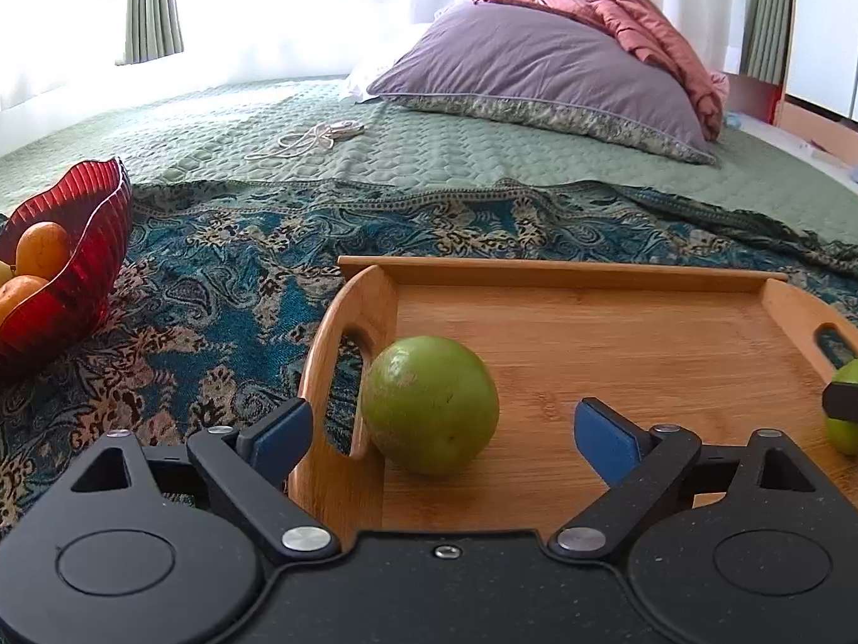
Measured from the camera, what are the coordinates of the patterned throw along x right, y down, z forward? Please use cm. (-16.6, 0.5, 30.2)
